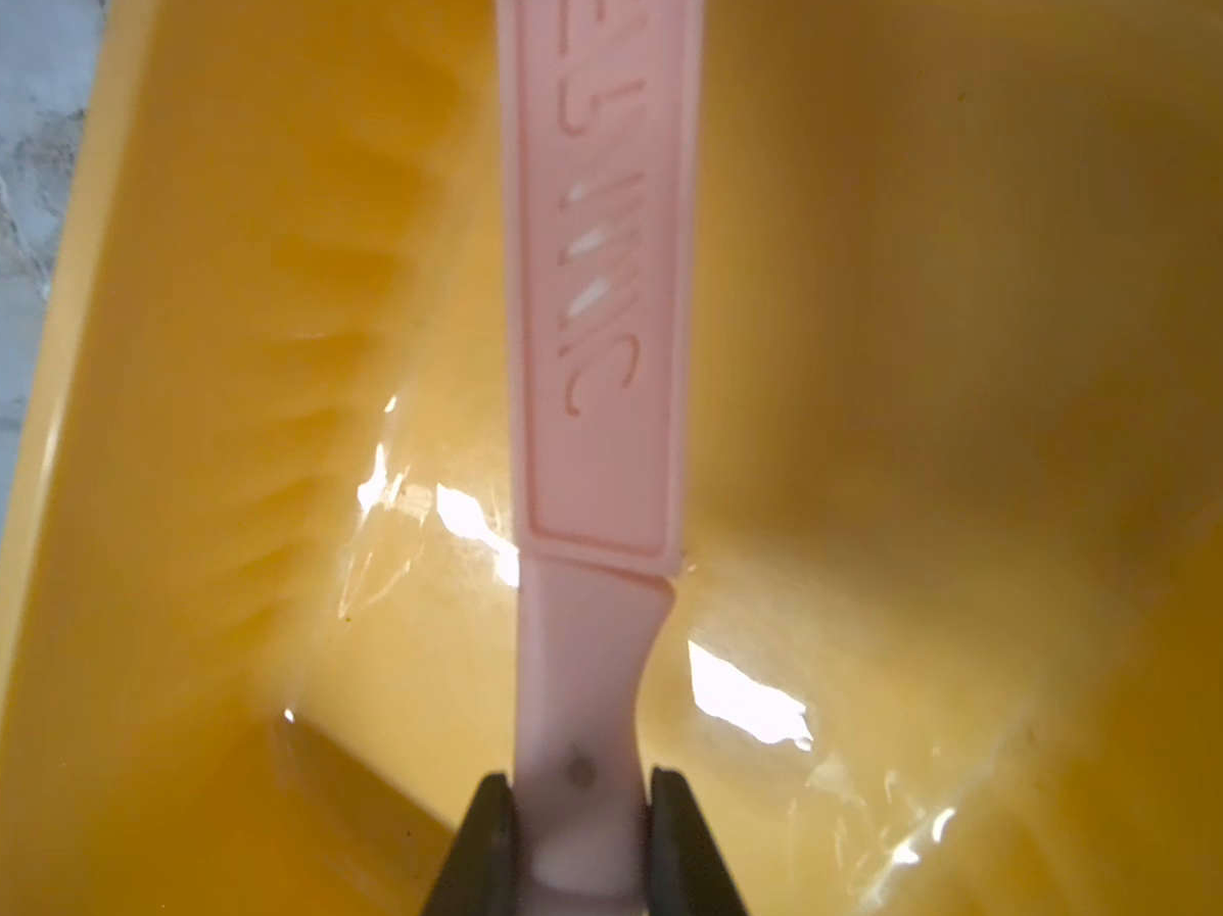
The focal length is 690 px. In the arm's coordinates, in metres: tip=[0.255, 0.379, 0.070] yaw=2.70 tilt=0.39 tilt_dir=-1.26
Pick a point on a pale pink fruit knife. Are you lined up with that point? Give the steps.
Pale pink fruit knife: pixel (600, 235)
Spot straight below the gripper: (588, 812)
Offset right in the picture ≈ 0.005 m
Offset up in the picture ≈ 0.072 m
Picture right, in the arm's axes = (cos(yaw), sin(yaw)) = (cos(2.70), sin(2.70)) = (-0.904, 0.427)
Picture up, in the arm's axes = (-sin(yaw), cos(yaw)) = (-0.427, -0.904)
Move = offset right × picture right + offset up × picture up = 0.005 × (-0.904, 0.427) + 0.072 × (-0.427, -0.904) = (-0.035, -0.063) m
Target = tip + move = (0.255, 0.379) + (-0.035, -0.063) = (0.220, 0.316) m
Distance to move = √((-0.035)² + (-0.063)²) = 0.072 m
Lined up (within 0.02 m)? 0.072 ≥ 0.02, so no
